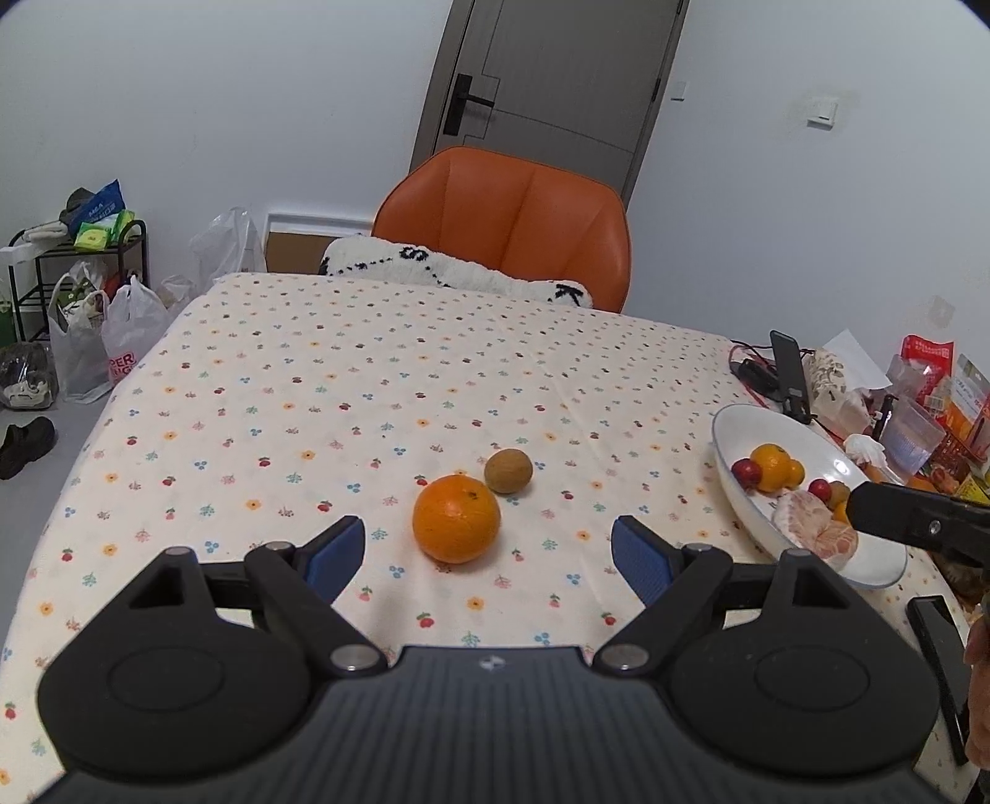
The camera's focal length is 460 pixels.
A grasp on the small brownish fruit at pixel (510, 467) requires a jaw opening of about 1.1 inches.
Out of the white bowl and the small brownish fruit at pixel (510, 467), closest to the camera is the small brownish fruit.
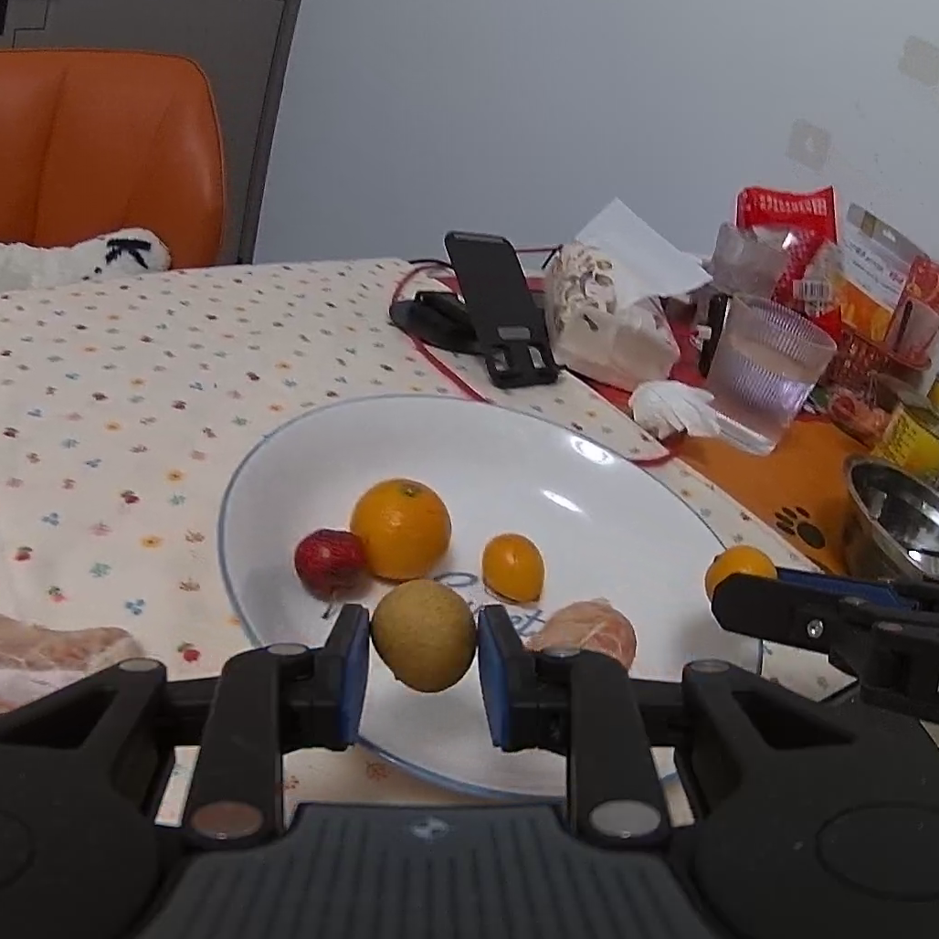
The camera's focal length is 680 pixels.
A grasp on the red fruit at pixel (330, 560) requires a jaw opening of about 1.0 inches.
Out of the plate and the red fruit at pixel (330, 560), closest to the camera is the red fruit.
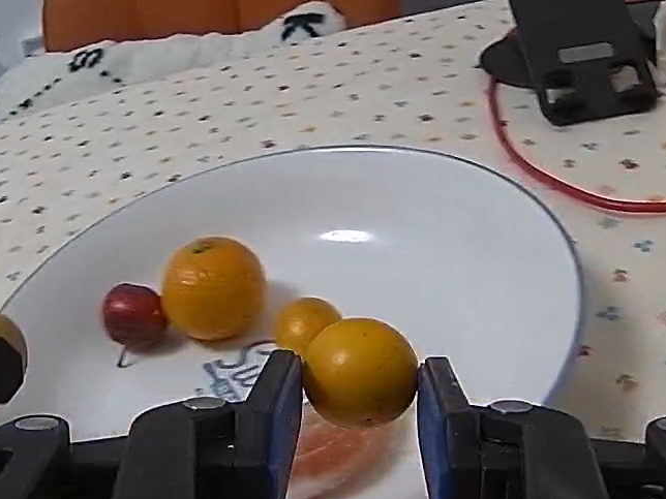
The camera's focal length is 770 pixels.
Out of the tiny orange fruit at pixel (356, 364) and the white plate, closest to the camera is the tiny orange fruit.
